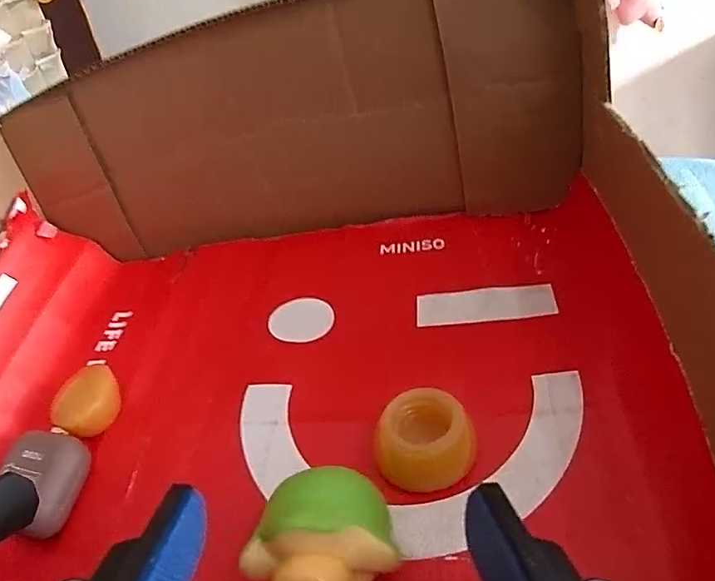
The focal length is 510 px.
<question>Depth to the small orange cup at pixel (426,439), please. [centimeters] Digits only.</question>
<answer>16.4</answer>
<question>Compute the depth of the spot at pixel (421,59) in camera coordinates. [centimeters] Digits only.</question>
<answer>23.5</answer>
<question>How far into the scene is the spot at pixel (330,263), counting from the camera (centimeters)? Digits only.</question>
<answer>28.0</answer>
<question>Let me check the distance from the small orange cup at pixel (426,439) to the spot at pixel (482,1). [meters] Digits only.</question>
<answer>0.198</answer>
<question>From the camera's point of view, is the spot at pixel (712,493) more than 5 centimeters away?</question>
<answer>yes</answer>
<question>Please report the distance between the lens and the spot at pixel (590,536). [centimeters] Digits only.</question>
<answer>13.6</answer>
